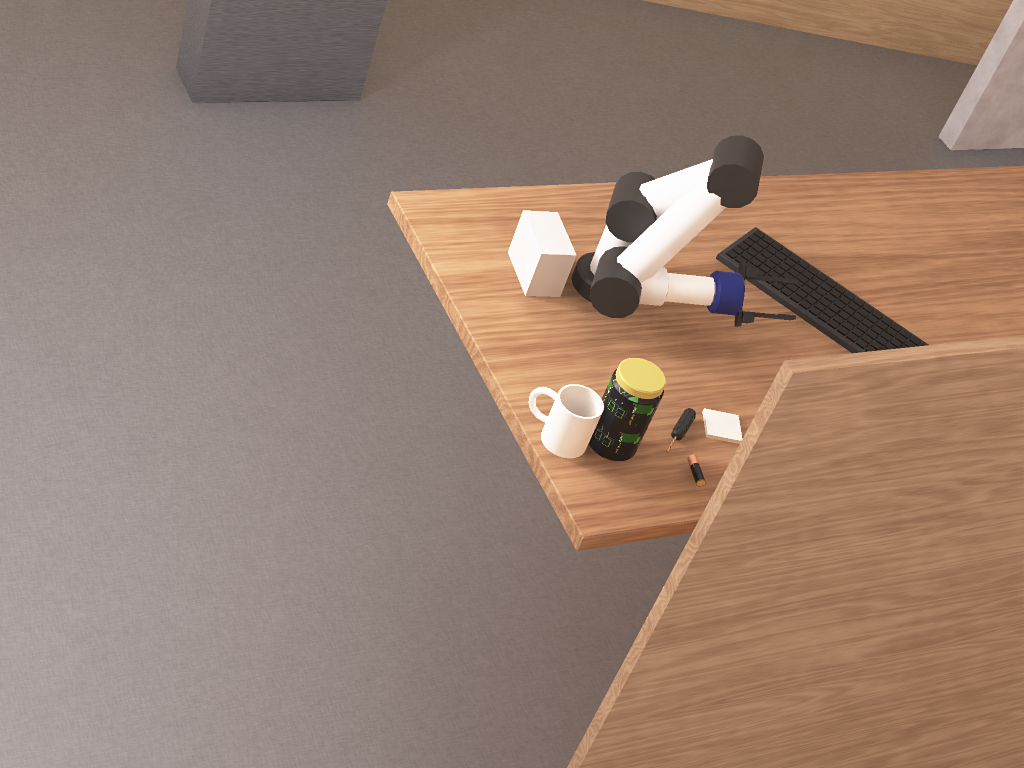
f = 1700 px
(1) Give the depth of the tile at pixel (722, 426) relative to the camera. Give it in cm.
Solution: 255 cm
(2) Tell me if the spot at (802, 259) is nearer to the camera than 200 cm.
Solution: No
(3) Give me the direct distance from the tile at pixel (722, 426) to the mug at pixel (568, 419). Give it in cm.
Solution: 30 cm
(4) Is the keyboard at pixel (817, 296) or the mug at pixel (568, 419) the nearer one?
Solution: The mug
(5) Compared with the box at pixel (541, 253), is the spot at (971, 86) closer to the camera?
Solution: No
